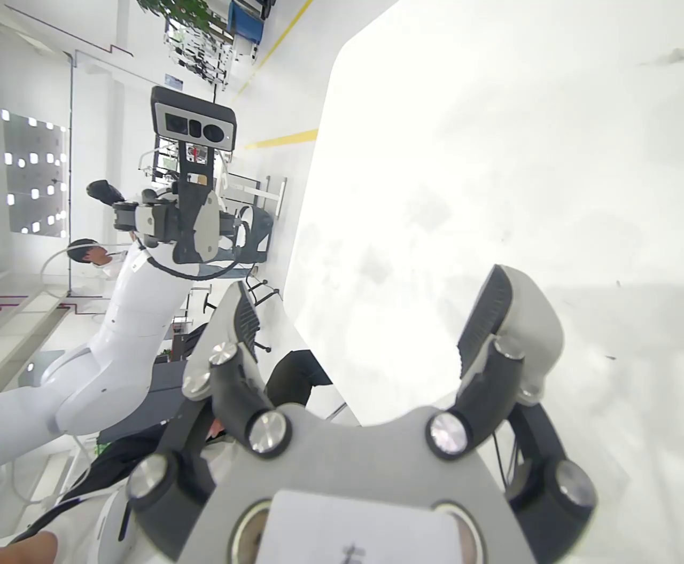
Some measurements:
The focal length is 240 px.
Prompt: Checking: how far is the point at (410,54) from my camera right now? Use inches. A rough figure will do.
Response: 13

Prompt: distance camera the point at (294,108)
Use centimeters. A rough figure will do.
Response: 270

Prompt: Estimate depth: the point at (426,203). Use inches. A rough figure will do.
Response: 11

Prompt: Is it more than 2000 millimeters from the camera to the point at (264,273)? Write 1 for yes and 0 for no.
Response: 1

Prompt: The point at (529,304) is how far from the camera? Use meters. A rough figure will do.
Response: 0.08

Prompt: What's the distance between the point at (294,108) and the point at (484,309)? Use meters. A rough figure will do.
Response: 3.26

